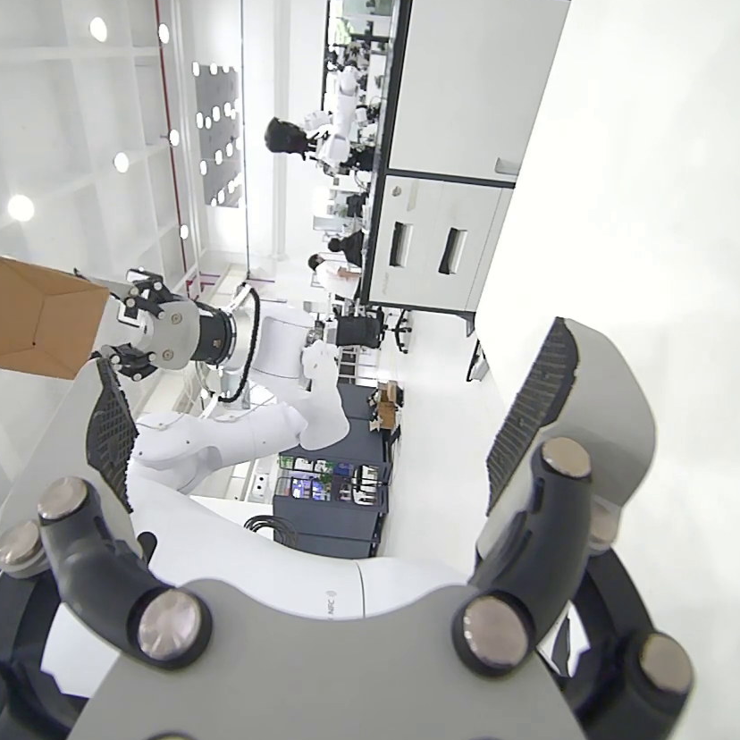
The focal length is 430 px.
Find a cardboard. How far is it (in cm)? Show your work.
Pixel: (39, 316)
Opposite edges: (25, 372), (51, 269)
Size in the image = sqrt((51 - 25)**2 + (372 - 269)**2) = 106 px
Physical size ~ 8.2 cm
Depth = focal length * physical size / size in the image = 430 * 8.2 / 106 = 33.3 cm
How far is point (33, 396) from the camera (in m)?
3.916
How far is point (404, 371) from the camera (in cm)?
489.1
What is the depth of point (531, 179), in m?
0.636
